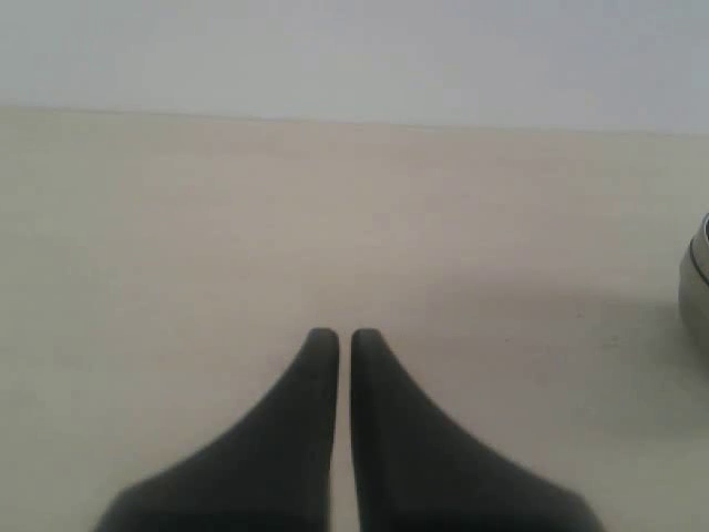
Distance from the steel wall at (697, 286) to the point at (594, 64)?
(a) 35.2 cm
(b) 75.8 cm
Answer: (a) 35.2 cm
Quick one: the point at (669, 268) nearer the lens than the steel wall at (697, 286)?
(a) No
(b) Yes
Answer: (a) No
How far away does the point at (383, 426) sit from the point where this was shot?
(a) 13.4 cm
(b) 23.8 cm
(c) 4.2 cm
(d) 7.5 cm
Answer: (d) 7.5 cm
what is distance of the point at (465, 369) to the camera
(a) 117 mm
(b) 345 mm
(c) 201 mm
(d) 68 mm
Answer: (b) 345 mm
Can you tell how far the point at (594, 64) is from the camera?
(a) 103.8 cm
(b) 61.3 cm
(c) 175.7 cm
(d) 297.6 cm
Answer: (b) 61.3 cm
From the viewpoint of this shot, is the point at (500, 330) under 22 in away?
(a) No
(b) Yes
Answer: (b) Yes
